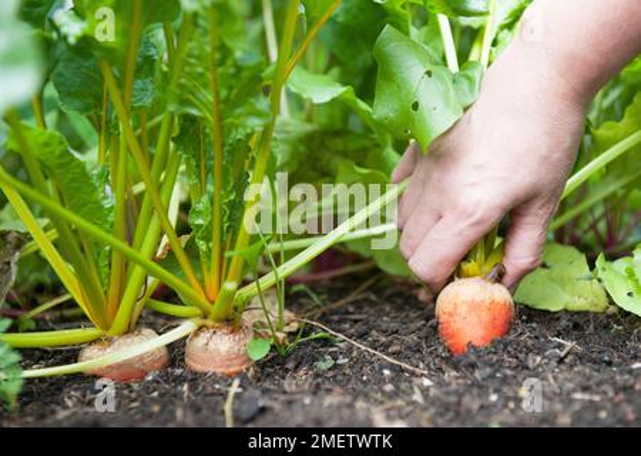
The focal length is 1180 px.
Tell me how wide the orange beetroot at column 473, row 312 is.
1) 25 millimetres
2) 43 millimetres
2) 43 millimetres
